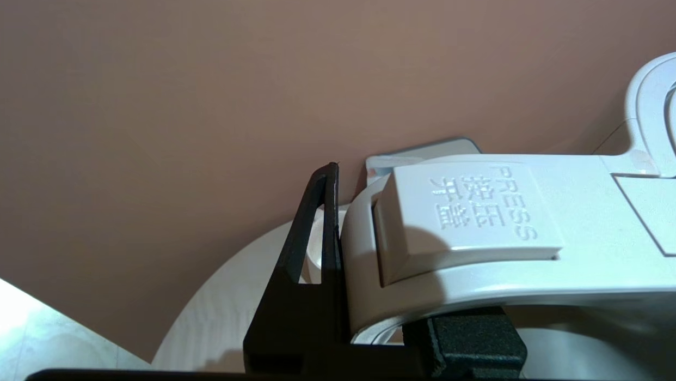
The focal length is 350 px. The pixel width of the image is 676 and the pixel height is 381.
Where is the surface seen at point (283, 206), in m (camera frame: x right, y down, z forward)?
(-0.083, 0.024, 0.544)

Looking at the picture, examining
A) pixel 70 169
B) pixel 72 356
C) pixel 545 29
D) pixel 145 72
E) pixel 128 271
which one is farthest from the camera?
pixel 72 356

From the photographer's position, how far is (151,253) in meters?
0.527

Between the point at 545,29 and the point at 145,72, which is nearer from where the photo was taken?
the point at 145,72

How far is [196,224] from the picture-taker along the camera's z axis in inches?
20.07

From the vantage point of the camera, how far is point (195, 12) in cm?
30.8

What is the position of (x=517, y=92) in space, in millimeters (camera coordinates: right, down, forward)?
(268, -145, 528)

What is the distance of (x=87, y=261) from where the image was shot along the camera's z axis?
0.498 m

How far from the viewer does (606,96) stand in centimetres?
60.9

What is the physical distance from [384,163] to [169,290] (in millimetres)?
436

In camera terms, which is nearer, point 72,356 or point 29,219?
point 29,219

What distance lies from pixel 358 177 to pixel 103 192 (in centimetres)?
33.9

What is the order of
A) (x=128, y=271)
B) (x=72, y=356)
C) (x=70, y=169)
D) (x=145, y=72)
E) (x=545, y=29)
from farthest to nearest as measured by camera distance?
(x=72, y=356) → (x=128, y=271) → (x=545, y=29) → (x=70, y=169) → (x=145, y=72)

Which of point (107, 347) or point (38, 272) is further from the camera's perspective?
point (107, 347)

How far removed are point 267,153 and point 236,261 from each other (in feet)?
0.585

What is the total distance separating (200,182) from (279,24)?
223mm

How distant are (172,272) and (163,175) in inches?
8.99

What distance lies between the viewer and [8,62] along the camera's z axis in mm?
289

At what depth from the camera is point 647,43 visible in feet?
1.771

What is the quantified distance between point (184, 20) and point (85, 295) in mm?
480

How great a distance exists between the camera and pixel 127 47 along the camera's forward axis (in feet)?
1.014

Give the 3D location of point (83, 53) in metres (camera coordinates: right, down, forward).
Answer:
(-0.219, -0.118, 0.301)

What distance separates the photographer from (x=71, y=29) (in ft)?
0.939
